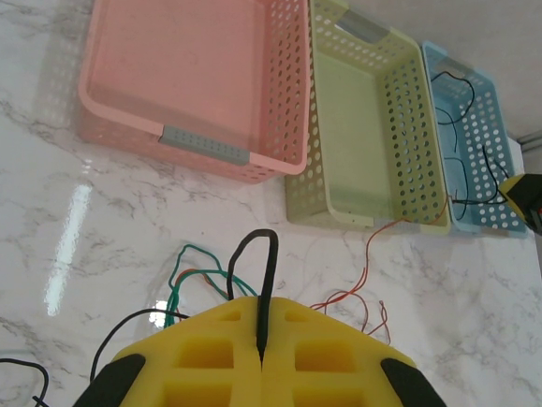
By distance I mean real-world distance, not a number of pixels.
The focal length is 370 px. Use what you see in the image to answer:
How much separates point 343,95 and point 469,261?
0.356 meters

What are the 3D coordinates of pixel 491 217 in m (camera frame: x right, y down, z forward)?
(0.378, 0.024, 0.631)

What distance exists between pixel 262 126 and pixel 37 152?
0.779 feet

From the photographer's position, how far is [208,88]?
0.417m

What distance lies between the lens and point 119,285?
1.038 feet

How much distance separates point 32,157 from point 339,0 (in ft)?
1.314

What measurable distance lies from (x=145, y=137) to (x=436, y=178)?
1.244 feet

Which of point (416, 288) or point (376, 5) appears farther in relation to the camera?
point (376, 5)

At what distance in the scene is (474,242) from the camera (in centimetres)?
65.0

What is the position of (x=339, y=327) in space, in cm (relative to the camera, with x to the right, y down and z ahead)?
(1.4, 2.6, 7.5)

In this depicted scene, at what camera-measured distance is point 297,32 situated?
42.5cm

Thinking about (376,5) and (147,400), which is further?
(376,5)

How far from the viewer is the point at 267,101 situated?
443 mm

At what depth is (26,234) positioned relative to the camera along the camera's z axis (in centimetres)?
28.8

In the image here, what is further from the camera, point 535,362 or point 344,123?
point 535,362

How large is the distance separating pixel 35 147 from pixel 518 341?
30.73 inches

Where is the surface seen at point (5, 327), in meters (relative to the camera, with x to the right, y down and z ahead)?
(-0.201, 0.093, 0.265)

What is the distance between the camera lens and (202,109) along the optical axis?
40.6 cm

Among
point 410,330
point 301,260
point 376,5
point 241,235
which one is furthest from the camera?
point 376,5

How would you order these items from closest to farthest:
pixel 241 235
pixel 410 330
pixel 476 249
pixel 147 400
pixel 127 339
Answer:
pixel 147 400 → pixel 127 339 → pixel 241 235 → pixel 410 330 → pixel 476 249

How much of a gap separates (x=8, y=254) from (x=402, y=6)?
2.063 ft

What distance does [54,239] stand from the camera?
29.8 centimetres

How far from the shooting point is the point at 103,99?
34.6 cm
